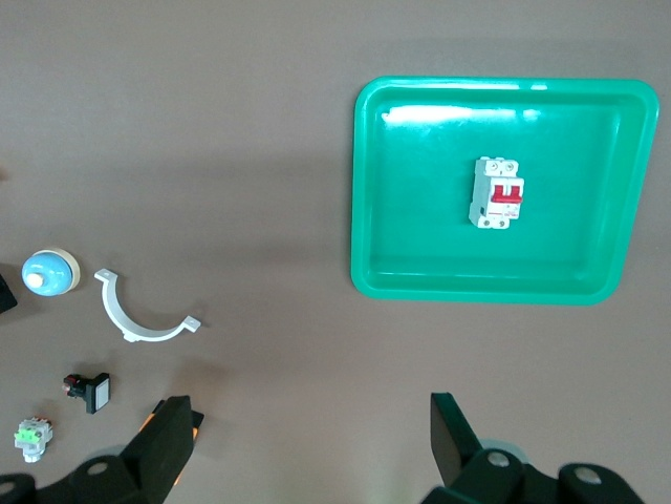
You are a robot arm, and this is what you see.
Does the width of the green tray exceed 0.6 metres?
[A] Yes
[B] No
[B] No
